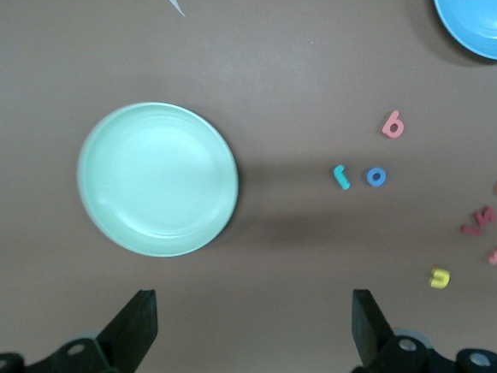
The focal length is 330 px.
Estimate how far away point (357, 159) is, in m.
0.443
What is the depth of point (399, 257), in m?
0.467
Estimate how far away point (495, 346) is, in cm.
49.6
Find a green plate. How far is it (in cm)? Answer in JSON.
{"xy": [158, 171], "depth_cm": 43.3}
